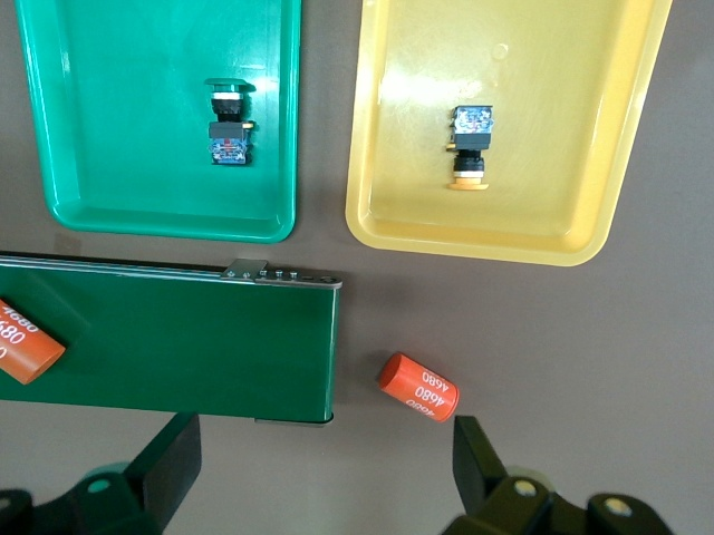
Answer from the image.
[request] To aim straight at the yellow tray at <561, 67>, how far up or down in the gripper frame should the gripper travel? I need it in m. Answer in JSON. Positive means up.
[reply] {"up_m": 0.223}
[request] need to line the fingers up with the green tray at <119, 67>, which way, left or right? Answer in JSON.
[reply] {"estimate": "left"}
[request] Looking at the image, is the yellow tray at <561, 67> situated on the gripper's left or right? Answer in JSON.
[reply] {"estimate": "right"}
